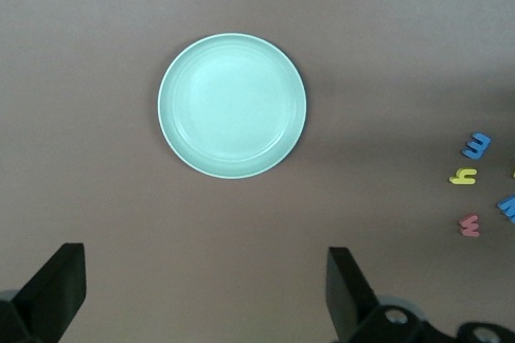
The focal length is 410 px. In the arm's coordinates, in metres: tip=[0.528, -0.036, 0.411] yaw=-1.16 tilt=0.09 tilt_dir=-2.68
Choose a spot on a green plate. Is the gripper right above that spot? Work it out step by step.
Green plate: pixel (231, 104)
Spot straight below the gripper: (224, 105)
Error right in the picture ≈ 0.009 m
Error up in the picture ≈ 0.001 m
Picture right, in the arm's axes = (cos(yaw), sin(yaw)) = (cos(-1.16), sin(-1.16)) = (0.399, -0.917)
Picture up, in the arm's axes = (-sin(yaw), cos(yaw)) = (0.917, 0.399)
Move = error right × picture right + error up × picture up = 0.009 × (0.399, -0.917) + 0.001 × (0.917, 0.399) = (0.005, -0.008) m
New position = tip + move = (0.528, -0.036) + (0.005, -0.008) = (0.533, -0.044) m
Distance to move = √(0.005² + (-0.008)²) = 0.009 m
Lined up (within 0.02 m)? 0.009 < 0.02, so yes
